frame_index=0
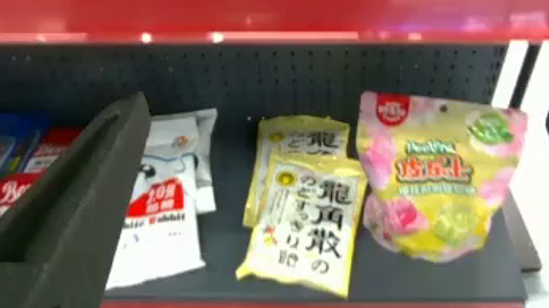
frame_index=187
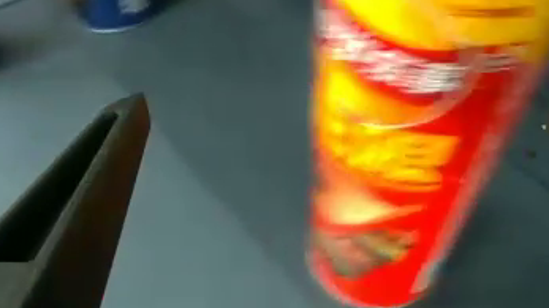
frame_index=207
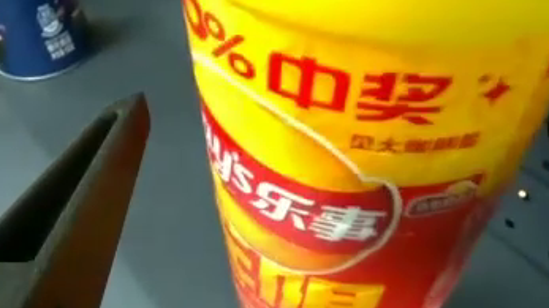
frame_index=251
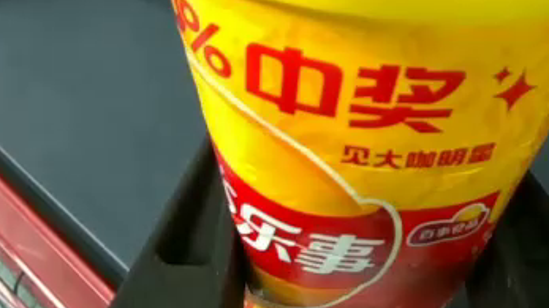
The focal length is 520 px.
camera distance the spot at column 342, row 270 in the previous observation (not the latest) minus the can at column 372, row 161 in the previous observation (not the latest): 1.0 inches
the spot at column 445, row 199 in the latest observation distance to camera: 2.7 inches
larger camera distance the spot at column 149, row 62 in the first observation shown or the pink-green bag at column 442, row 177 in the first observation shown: the spot at column 149, row 62 in the first observation shown
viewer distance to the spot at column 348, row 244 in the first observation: 24.8 inches
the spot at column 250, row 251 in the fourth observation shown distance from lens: 3.4 inches
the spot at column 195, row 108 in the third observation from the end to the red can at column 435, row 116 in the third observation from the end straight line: 9.0 inches
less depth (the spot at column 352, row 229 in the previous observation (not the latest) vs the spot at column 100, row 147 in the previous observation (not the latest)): the spot at column 352, row 229 in the previous observation (not the latest)
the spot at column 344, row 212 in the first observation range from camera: 25.9 inches
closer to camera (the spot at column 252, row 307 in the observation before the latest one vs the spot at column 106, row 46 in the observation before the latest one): the spot at column 252, row 307 in the observation before the latest one
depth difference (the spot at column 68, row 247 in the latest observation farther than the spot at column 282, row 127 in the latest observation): 8.1 inches
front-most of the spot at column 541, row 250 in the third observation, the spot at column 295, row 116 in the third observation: the spot at column 295, row 116 in the third observation
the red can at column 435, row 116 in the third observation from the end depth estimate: 5.4 inches
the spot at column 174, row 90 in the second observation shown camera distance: 14.0 inches
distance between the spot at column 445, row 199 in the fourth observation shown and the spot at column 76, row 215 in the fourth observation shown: 9.2 inches
